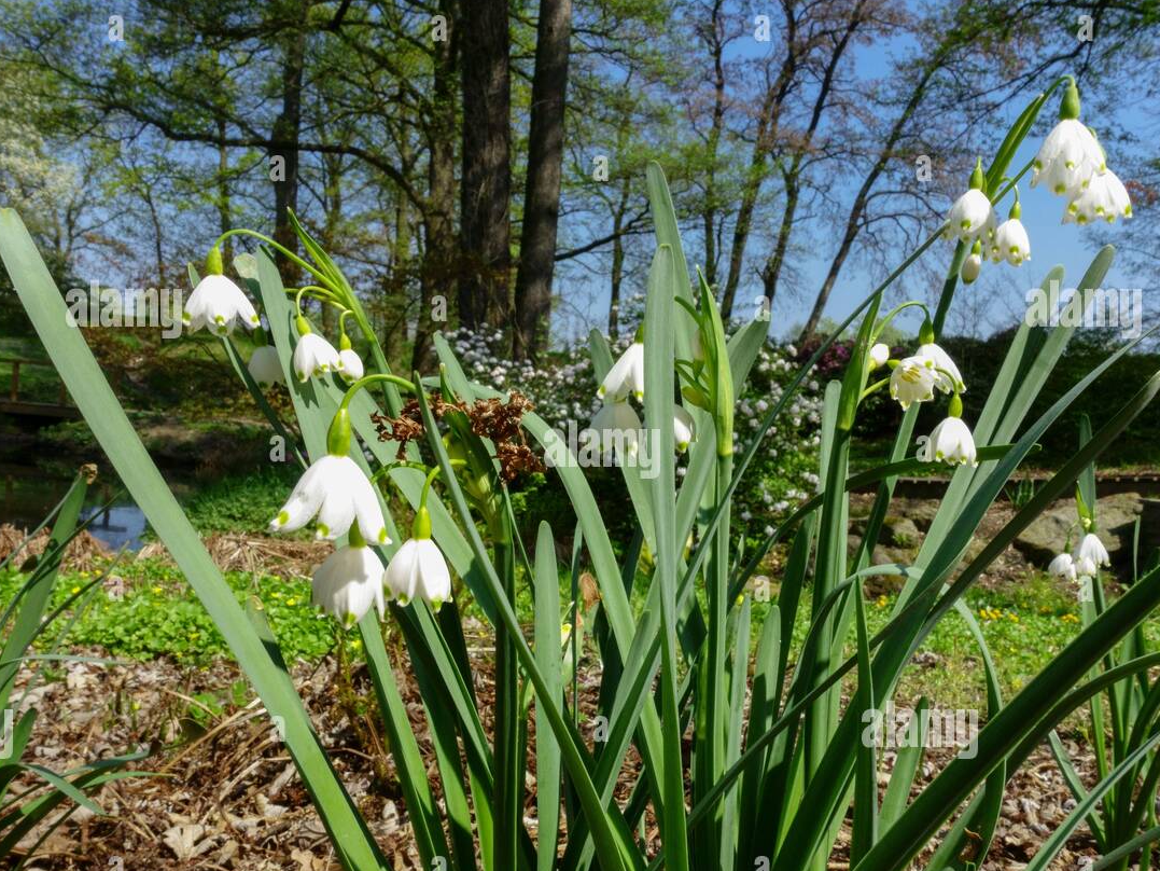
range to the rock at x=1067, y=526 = 483.0 cm
